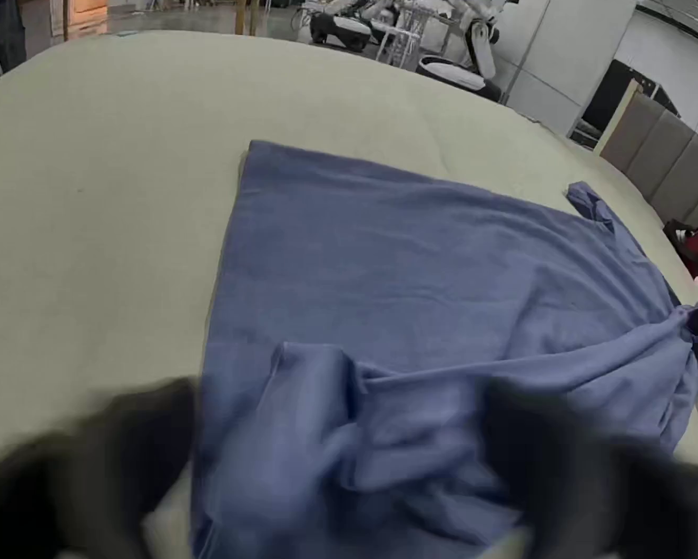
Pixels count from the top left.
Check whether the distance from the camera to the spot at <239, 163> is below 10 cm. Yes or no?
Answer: No.
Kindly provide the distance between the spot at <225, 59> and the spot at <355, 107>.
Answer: 27.9 cm.
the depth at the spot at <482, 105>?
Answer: 64.0 cm.
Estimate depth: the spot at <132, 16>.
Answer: 306.1 cm.
